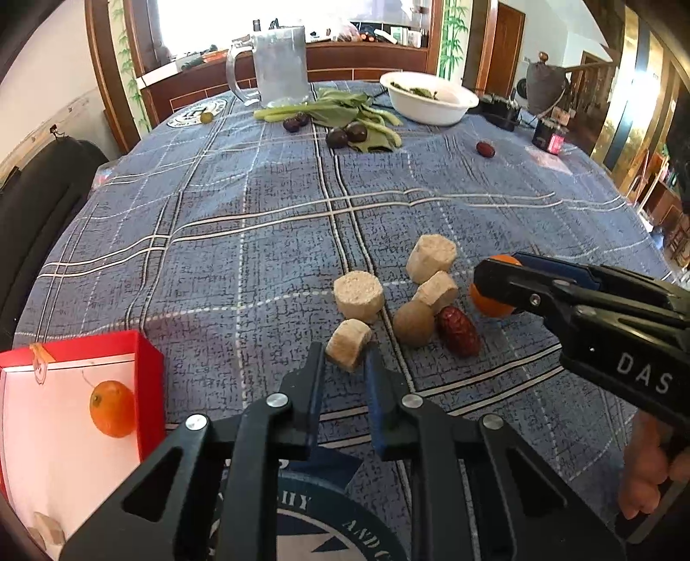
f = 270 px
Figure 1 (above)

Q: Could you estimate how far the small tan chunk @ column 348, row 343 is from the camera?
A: about 11.4cm
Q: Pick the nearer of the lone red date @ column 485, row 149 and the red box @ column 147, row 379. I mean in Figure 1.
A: the red box
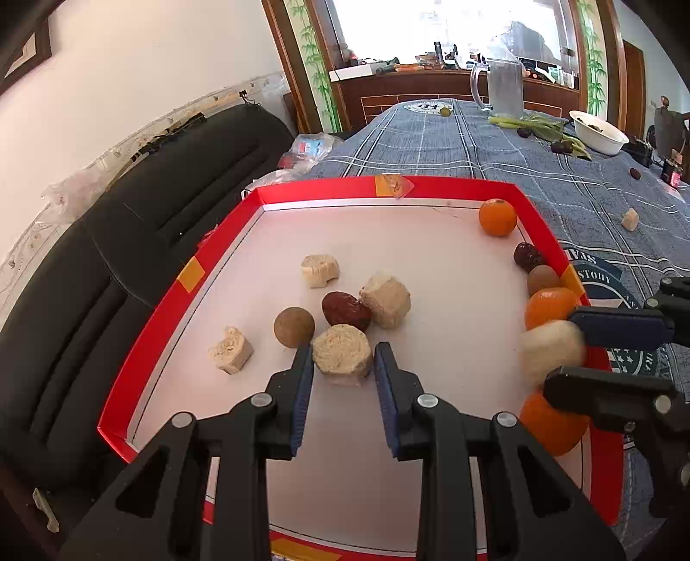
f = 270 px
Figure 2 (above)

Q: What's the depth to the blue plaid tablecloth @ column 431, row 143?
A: about 35.6cm
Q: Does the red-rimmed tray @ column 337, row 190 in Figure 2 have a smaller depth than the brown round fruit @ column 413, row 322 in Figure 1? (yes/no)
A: no
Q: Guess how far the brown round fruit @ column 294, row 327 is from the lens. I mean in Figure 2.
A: about 13.2cm
